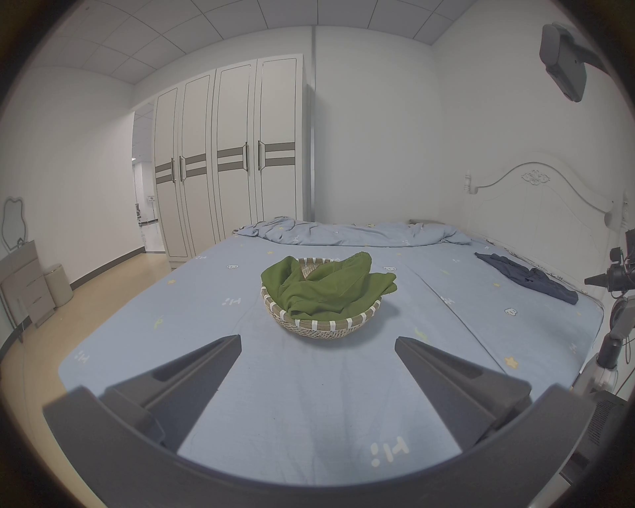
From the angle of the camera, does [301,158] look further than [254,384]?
Yes

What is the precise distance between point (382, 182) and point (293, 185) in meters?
1.054

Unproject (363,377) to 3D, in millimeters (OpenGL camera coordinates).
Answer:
(77, -205, -241)

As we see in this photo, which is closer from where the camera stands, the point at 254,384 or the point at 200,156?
the point at 254,384

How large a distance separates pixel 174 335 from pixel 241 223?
1303 millimetres

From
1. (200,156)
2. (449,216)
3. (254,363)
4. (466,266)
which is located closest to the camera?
(254,363)

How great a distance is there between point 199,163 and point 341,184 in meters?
1.437

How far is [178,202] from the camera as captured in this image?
1375 millimetres

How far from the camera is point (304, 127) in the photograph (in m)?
1.252

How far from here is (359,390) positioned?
0.717 feet

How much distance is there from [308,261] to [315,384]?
1.106 ft

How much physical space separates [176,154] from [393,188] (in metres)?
2.301

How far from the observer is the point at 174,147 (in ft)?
3.836

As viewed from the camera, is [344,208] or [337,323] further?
[344,208]

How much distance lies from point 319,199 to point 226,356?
190.5 centimetres

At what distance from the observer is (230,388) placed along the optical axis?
21.0 centimetres

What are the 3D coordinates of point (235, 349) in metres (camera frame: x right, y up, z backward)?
(-0.048, -0.056, -0.086)

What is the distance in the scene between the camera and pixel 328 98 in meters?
1.443

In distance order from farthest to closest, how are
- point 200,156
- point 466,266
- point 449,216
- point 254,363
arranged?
point 449,216 > point 200,156 > point 466,266 > point 254,363

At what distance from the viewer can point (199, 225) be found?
1.462 m

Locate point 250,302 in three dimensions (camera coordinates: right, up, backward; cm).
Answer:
(-17.9, -13.1, -43.2)

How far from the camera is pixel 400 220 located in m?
1.914

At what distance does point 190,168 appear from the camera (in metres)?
1.253
